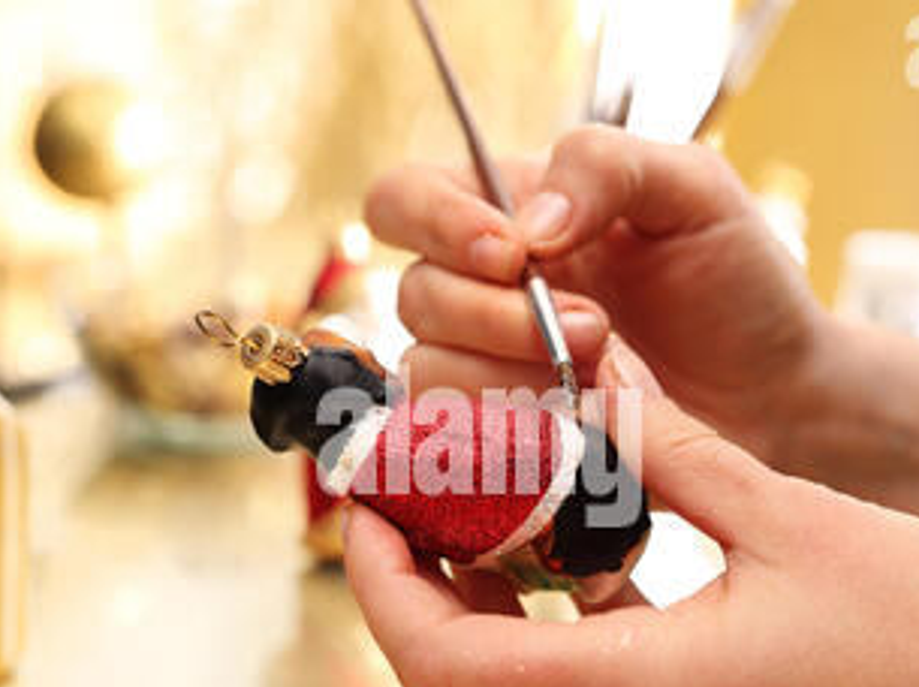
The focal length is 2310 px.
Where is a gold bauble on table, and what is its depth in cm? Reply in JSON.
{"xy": [88, 140], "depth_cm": 104.0}
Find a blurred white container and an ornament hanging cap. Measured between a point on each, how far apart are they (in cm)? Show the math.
Blurred white container: pixel (911, 284), depth ≈ 106.2 cm
Ornament hanging cap: pixel (257, 348), depth ≈ 58.2 cm
Difference across the image ≈ 26.1 cm
Depth difference = 106.2 - 58.2 = 48.0 cm
Total distance = √(difference across the image² + depth difference²) = √(26.1² + 48.0²) = 54.6 cm
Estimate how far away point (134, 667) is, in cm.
77.0
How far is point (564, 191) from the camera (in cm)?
71.4
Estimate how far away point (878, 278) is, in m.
1.074
